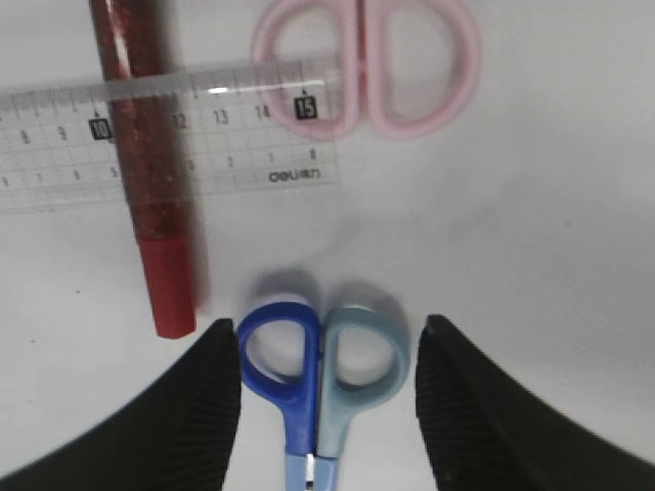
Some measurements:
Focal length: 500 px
### how far between the spot at <470, 465> and the blue scissors at <319, 362>
Report lengths in centimeters. Tell me briefly.
7.6 cm or so.

### For this image, is the camera closer to the red glue stick at <148, 174> or not, when compared with the blue scissors at <319, 362>?
Yes.

### What's the spatial distance between the spot at <296, 261> and the red glue stick at <148, 174>? Report lengths in centimeters. Tell me briefly.
Best guess: 4.7 cm.

### Is the spot at <624, 81> out past 7 cm from the camera?
Yes.

